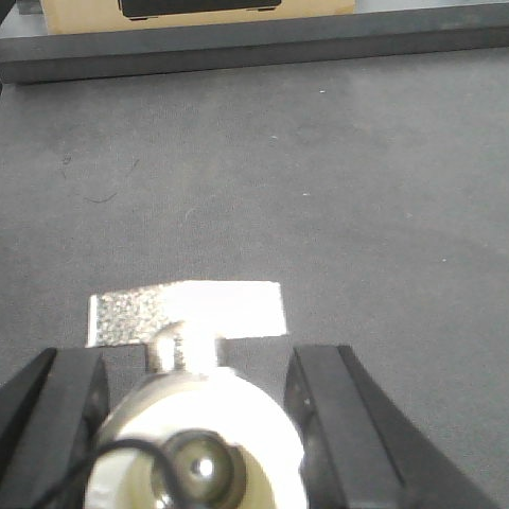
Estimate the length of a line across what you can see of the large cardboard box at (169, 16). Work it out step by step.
Physical size ≈ 39.7 cm
Edges: (46, 16), (305, 16)
Size in pixels = 305 - 46 = 259 px
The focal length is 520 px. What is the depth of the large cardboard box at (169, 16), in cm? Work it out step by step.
Distance from the camera = focal length × physical size / size in pixels = 520 × 39.7 / 259 = 79.7 cm
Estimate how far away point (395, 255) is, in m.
0.598
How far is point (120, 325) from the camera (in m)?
0.141
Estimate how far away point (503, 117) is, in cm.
74.2
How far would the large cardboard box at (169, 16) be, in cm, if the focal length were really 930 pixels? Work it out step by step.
Distance from the camera = focal length × physical size / size in pixels = 930 × 39.7 / 259 = 142.6 cm
